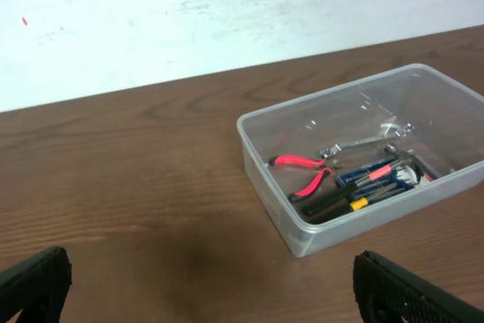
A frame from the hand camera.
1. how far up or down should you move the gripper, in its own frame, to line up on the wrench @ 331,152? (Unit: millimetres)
The up/down offset of the wrench @ 331,152 from the tool axis, in the tool frame, is 115 mm down.
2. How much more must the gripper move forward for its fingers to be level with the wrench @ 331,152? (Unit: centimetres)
About 35.0 cm along the axis.
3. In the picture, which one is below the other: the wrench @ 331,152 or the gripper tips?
The gripper tips appear below the wrench @ 331,152 in the picture.
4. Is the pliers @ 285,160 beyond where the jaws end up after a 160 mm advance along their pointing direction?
Yes.
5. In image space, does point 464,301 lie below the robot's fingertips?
Yes.
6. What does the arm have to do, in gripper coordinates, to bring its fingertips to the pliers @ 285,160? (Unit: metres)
It's 0.111 m right, 0.120 m down and 0.332 m forward.
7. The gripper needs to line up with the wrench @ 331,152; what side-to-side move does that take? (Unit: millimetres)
That's 187 mm right.
